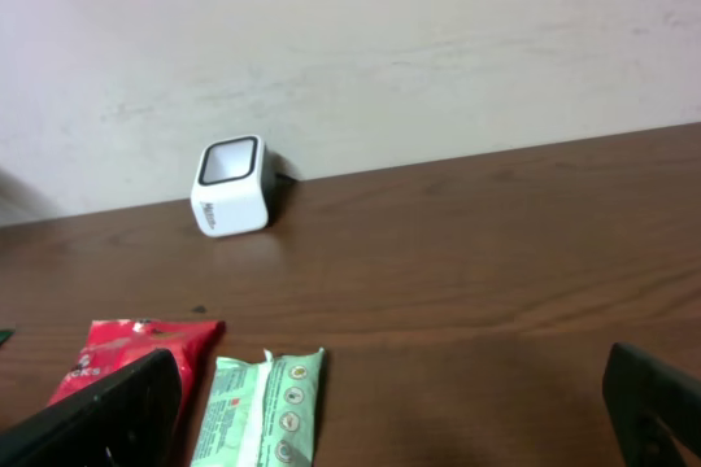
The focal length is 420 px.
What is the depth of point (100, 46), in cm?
54.5
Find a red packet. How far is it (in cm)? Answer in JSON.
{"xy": [122, 339], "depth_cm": 34.2}
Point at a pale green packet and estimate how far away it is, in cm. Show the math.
Position in the image: (257, 422)
Edge pixels: (207, 407), (314, 407)
Apparent size = 314 − 207 = 107 px
Physical size ≈ 7.0 cm
Distance = focal length × physical size / apparent size = 420 × 7.0 / 107 = 27.5 cm
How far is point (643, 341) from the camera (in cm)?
28.5
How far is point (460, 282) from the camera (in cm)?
37.3
